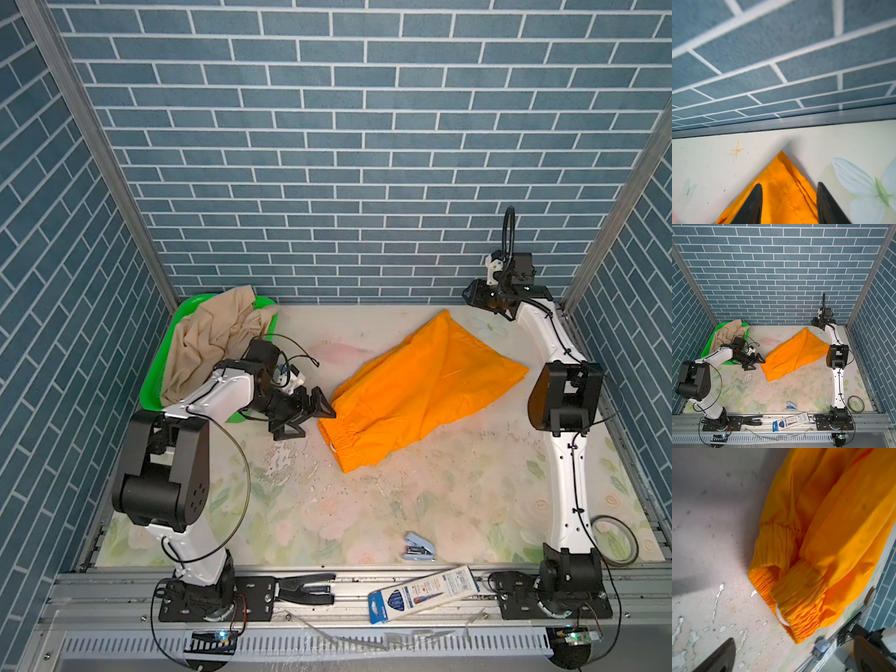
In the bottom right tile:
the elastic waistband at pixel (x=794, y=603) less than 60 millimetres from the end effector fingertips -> Yes
